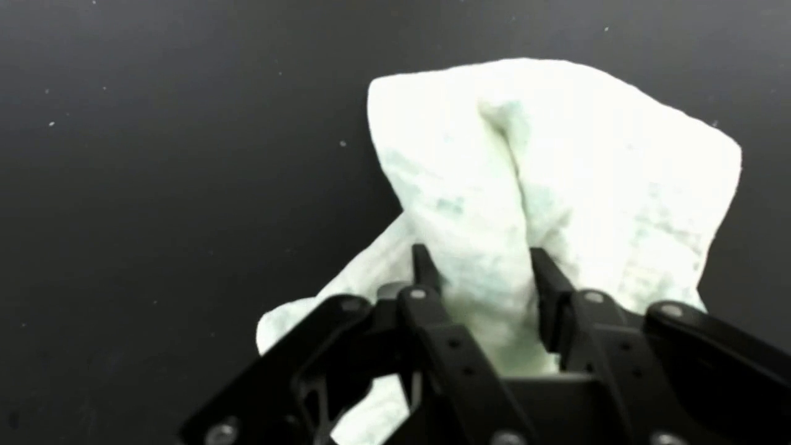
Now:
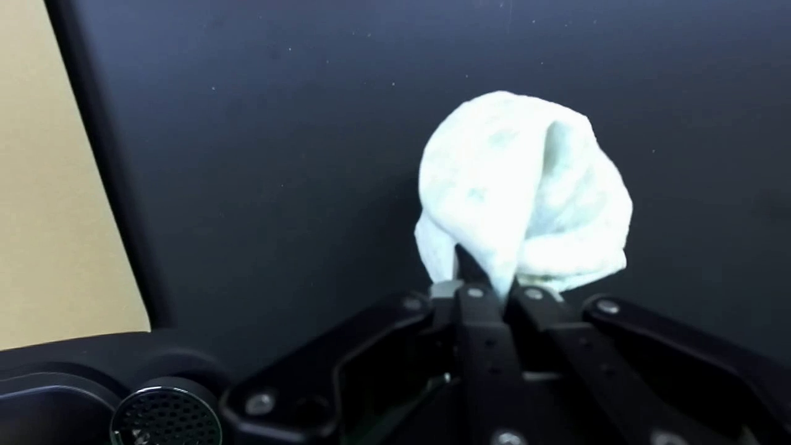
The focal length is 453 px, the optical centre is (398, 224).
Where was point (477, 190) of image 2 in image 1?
moved
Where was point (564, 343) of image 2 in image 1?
on the gripper
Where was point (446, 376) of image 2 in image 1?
on the gripper
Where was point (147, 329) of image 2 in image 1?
out of view
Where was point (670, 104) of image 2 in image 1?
out of view
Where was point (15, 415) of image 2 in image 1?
out of view
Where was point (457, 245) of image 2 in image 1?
moved
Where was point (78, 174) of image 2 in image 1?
out of view
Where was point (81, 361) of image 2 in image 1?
out of view
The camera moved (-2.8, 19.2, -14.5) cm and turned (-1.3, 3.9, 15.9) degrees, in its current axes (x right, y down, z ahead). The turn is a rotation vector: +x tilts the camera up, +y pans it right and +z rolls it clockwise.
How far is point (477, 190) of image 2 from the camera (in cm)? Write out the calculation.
Same point in image 1: it moved, so can't triangulate
Depth ≈ 14.6 cm
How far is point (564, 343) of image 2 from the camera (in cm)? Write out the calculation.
Same point in image 1: it moves with the camera, so can't triangulate
Depth ≈ 9.8 cm
